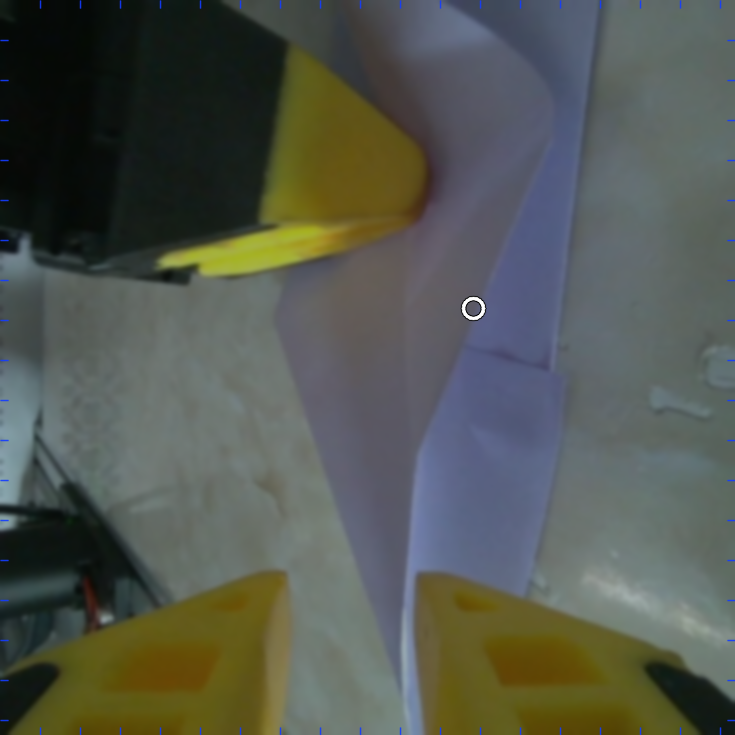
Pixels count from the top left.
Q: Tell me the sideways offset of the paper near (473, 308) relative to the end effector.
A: 2.8 centimetres to the right.
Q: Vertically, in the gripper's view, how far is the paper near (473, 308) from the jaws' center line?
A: 2.6 centimetres up.
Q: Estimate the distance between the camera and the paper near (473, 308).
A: Approximately 13.7 centimetres.
